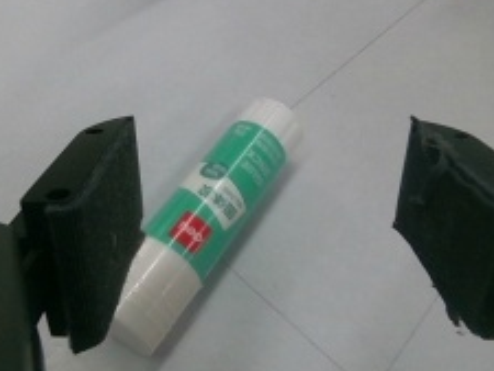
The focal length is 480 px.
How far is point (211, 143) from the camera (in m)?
0.191
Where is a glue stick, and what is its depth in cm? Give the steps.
Location: (220, 225)
Edge pixels: (167, 198), (230, 242)
Size in the image = √((230 − 167)² + (242 − 198)²) = 77 px
Physical size ≈ 2.4 cm
Distance = focal length × physical size / size in the image = 480 × 2.4 / 77 = 15.0 cm
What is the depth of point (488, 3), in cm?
27.1
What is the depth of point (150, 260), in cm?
13.7
